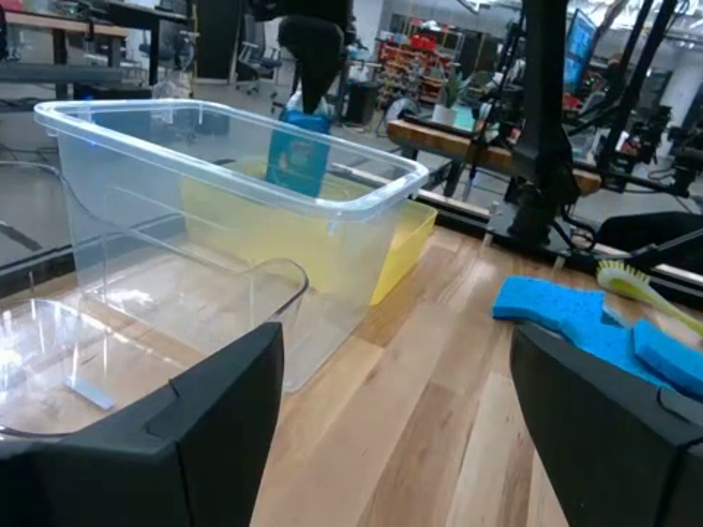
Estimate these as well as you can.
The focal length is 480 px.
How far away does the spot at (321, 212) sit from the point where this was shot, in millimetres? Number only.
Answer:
264
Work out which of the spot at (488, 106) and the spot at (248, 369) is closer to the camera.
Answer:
spot at (248, 369)
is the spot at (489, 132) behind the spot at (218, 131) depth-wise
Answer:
yep
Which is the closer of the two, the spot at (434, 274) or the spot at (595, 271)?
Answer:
spot at (434, 274)
